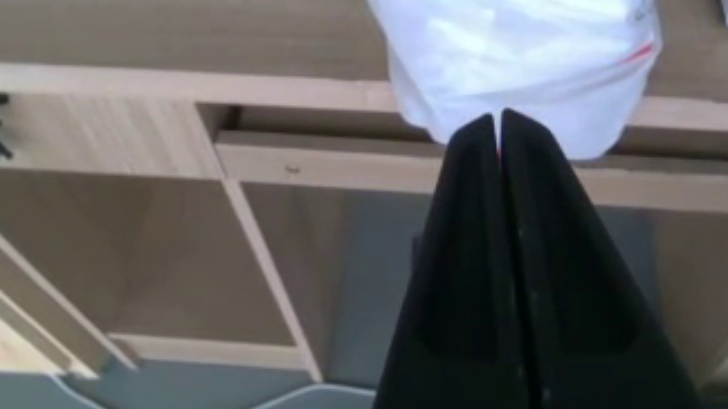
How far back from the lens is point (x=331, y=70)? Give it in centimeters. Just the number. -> 46.5
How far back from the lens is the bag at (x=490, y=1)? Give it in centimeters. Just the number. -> 36.6
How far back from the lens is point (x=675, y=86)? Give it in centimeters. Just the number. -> 44.4
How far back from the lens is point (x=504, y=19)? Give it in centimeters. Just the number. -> 36.7
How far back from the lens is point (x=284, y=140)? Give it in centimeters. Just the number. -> 56.5
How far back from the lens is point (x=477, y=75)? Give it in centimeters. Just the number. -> 37.9
